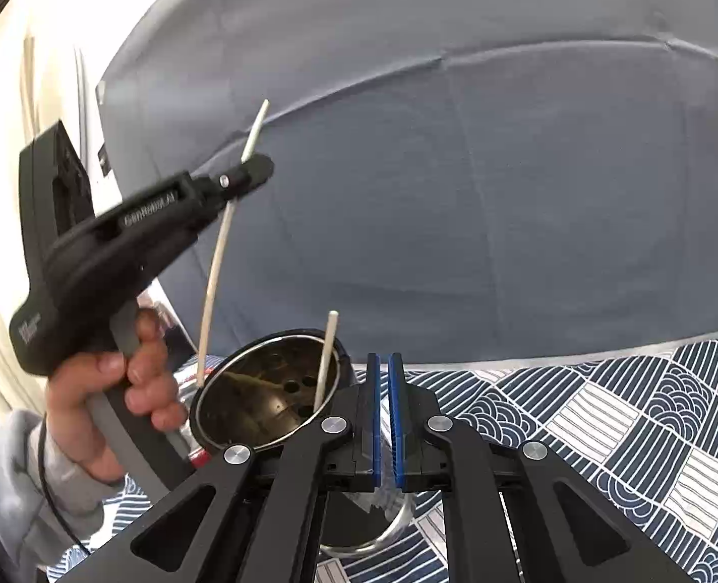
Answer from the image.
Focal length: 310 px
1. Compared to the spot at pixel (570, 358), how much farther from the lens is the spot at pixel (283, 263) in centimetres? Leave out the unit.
8.0
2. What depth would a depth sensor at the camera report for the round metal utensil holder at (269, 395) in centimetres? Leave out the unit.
20.8
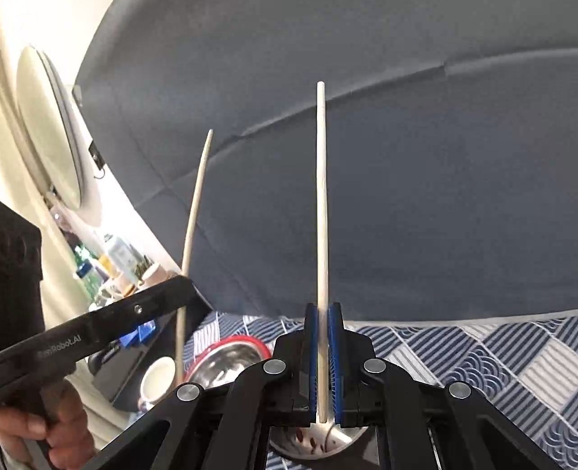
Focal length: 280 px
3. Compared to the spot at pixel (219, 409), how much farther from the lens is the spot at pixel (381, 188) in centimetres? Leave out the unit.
18.3
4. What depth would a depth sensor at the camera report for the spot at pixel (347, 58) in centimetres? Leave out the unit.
18.6
